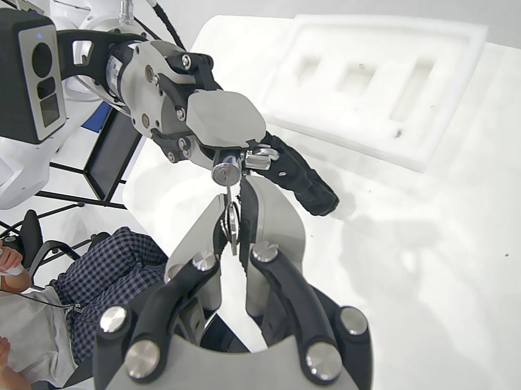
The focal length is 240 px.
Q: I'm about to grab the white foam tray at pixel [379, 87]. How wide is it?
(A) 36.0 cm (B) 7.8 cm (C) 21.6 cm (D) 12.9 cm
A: C
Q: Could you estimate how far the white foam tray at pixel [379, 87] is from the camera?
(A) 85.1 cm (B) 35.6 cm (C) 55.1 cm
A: B
